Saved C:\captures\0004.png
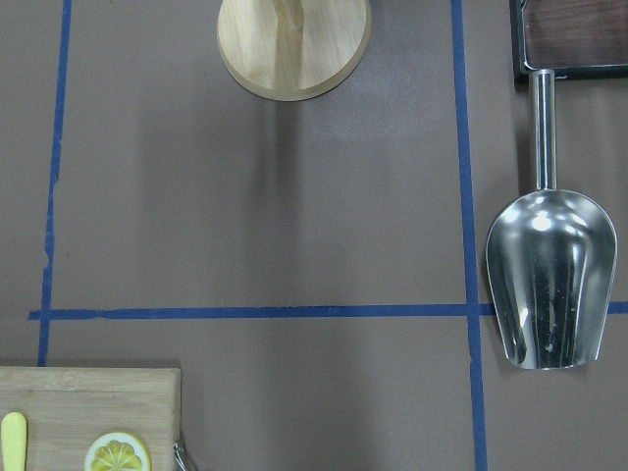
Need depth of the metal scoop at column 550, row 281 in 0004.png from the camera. About 35.3 centimetres
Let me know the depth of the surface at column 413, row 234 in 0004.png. About 40.5 centimetres
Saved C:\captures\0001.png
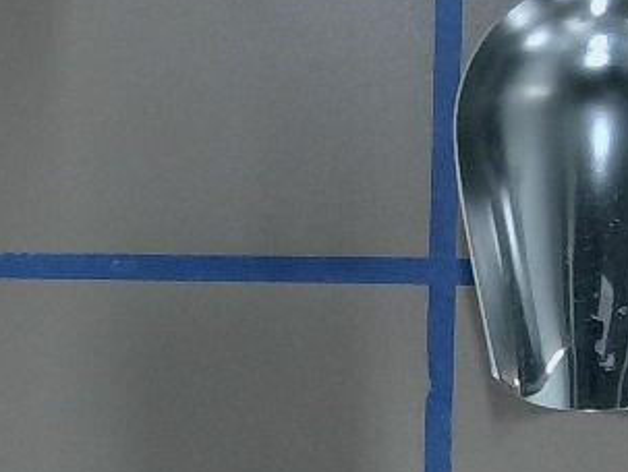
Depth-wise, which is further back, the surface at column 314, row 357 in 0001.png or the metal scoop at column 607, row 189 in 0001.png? The surface at column 314, row 357 in 0001.png
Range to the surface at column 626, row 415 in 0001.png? About 33.3 centimetres
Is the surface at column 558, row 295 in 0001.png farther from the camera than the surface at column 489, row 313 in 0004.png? Nope
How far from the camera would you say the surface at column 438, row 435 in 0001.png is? About 34.3 centimetres
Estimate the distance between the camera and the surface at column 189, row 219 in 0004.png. About 43.3 centimetres
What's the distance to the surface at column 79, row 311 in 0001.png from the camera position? About 36.9 centimetres
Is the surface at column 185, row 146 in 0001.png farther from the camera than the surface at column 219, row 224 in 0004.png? Nope
